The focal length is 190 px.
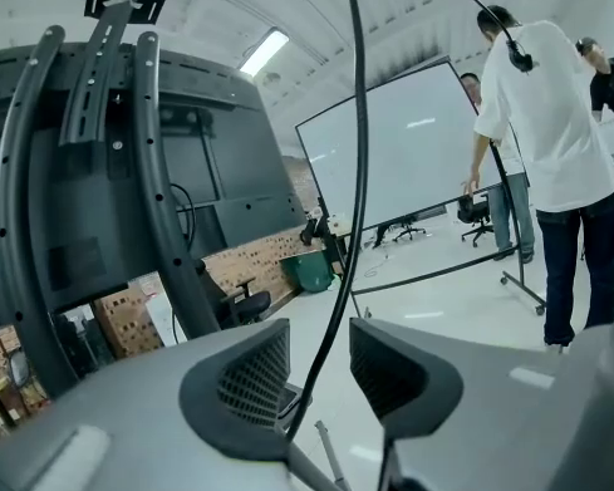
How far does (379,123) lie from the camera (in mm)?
965

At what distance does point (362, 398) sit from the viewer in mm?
872

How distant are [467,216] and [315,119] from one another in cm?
220.6

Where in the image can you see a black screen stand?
(78, 182)

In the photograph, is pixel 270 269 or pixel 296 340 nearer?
pixel 296 340

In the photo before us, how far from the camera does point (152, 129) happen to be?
20.7 cm

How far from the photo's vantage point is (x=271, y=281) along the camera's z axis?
2898 mm

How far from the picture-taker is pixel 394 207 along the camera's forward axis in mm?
1077

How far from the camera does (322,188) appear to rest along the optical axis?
1.31 metres

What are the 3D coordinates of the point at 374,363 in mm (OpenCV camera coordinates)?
(32, 58, 82)

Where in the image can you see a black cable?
(360, 158)

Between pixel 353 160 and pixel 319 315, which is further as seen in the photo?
pixel 319 315

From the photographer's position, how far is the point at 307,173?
13.876ft

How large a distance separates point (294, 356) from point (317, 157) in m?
1.63

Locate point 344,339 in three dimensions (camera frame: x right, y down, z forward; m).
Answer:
(0.307, 0.795, 1.496)

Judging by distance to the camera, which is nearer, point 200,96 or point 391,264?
point 200,96

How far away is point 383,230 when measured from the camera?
395.7cm

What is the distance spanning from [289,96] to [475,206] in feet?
9.80

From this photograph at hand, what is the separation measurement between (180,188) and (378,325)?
41.9cm
